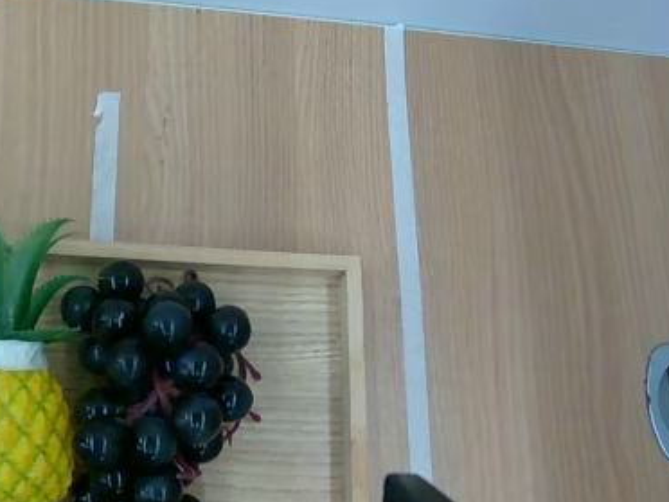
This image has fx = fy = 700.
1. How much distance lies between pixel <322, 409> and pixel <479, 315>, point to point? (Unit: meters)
0.107m
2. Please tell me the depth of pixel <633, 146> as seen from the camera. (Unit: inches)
17.9in
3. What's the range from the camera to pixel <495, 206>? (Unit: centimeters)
41.7cm
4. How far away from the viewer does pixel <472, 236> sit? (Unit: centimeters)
40.7cm
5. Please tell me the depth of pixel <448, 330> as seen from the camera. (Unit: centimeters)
38.6cm
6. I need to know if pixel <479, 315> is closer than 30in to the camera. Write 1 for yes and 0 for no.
1
